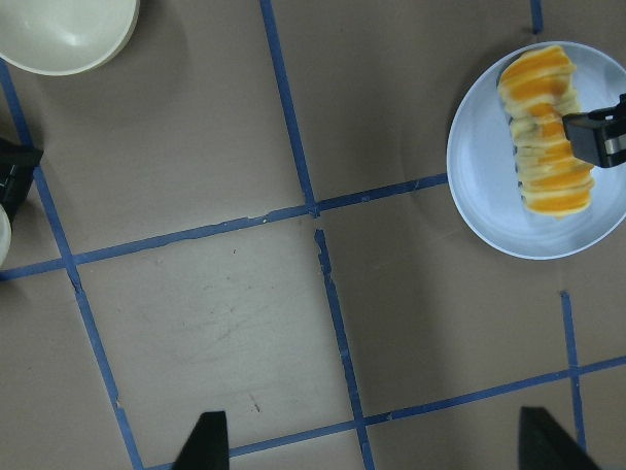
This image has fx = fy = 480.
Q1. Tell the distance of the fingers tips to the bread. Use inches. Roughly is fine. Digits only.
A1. 14

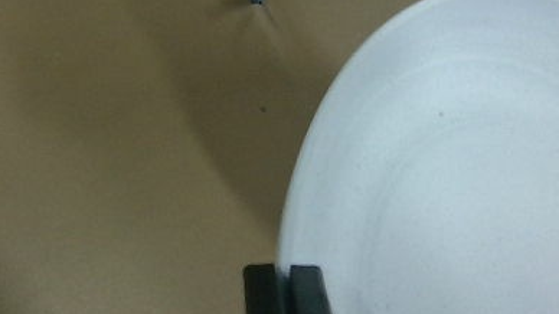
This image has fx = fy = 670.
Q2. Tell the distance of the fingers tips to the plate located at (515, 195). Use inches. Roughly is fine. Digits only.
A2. 4

